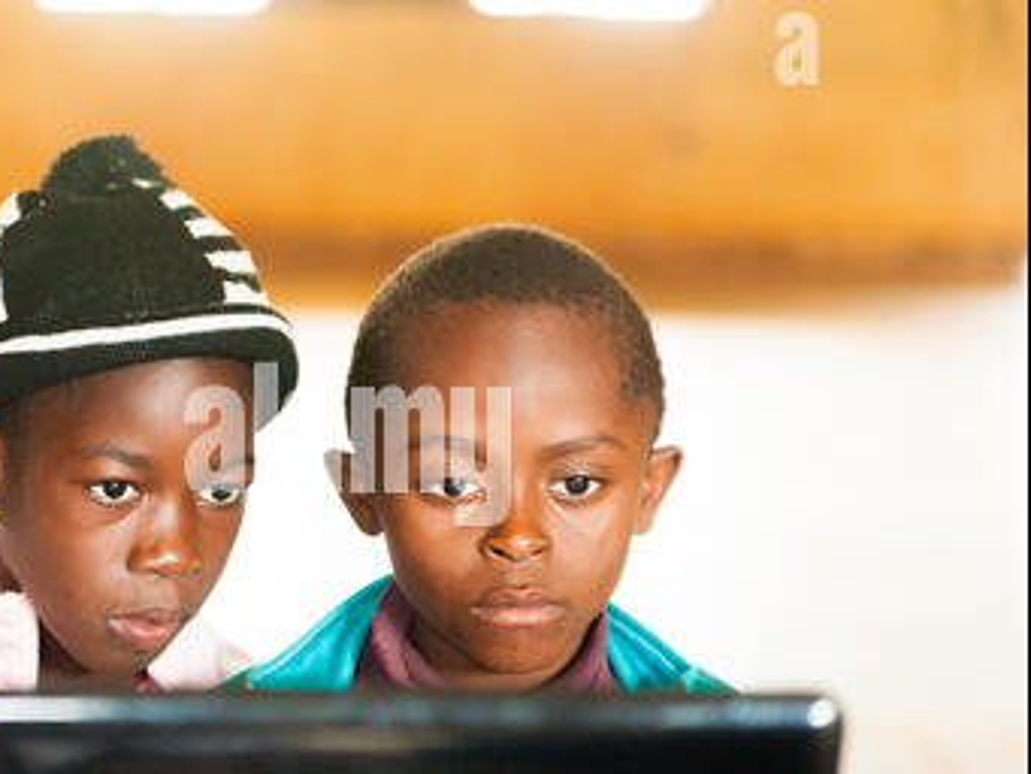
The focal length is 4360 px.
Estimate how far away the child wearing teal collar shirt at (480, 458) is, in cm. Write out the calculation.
Edges: (235, 679), (721, 679)
True size ~ 21.5 cm
Apparent size = 721 - 235 = 486 px
Distance = focal length * true size / apparent size = 4360 * 21.5 / 486 = 192.9 cm
